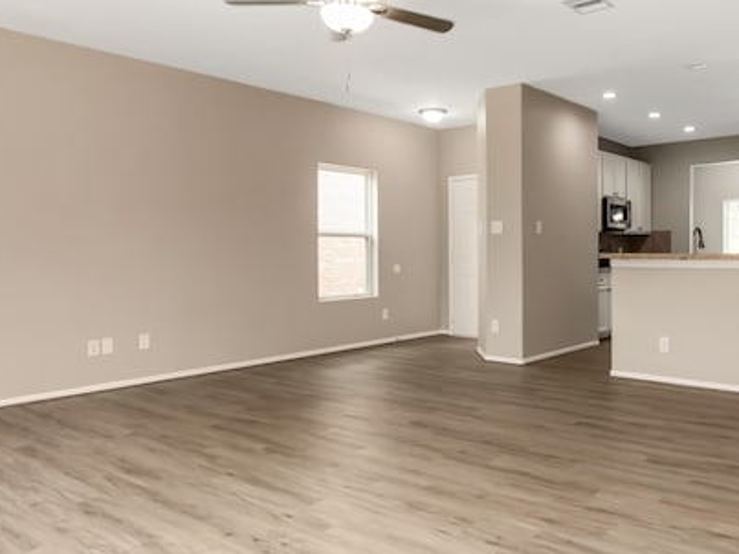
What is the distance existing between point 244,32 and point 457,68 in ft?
6.01

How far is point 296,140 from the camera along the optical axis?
22.7ft

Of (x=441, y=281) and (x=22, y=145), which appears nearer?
(x=22, y=145)

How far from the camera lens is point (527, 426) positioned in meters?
3.99

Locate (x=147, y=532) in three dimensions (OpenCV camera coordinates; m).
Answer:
(-0.84, 0.99, 2.68)

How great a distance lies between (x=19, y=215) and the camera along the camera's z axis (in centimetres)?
511

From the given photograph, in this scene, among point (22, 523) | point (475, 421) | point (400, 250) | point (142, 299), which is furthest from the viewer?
point (400, 250)

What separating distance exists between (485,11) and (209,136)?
293cm

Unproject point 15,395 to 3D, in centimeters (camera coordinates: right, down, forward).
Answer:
(-250, 85, 510)

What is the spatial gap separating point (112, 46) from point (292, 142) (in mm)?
1959

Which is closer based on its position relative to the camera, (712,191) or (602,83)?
(602,83)

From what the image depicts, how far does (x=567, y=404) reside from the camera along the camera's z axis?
4518 mm

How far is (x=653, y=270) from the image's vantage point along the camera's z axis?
17.2ft

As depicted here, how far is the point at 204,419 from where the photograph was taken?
4.49m

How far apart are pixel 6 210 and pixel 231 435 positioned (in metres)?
2.45

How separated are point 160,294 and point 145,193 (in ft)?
2.81

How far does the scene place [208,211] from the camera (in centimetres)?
621

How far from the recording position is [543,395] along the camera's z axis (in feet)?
15.9

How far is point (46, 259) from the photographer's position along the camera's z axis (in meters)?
5.24

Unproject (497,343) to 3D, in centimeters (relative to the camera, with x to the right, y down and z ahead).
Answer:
(128, 66, 641)

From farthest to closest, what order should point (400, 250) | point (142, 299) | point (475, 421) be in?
point (400, 250), point (142, 299), point (475, 421)

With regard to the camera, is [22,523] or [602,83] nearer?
[22,523]

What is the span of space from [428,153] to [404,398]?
430cm
